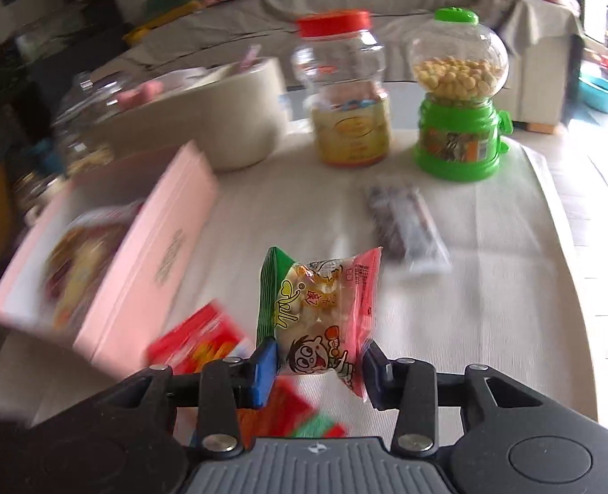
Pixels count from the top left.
the surface at [61, 399] depth (from camera) ... 0.208 metres
the surface at [220, 251] depth (from camera) ... 0.279 metres
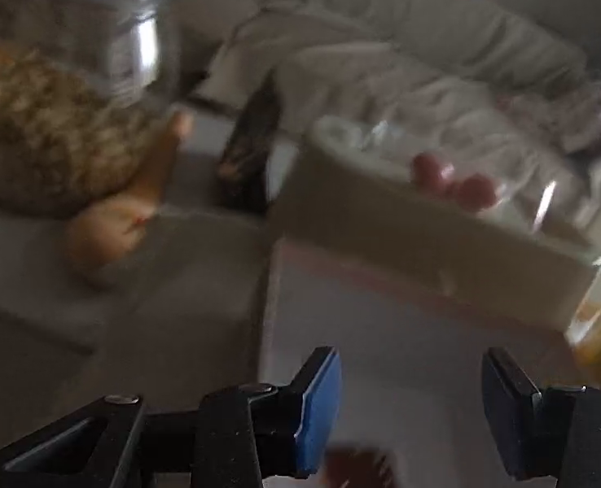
the surface at [189, 446] depth (from camera) ... 0.093 metres
the surface at [333, 159] depth (from camera) ... 0.385 metres
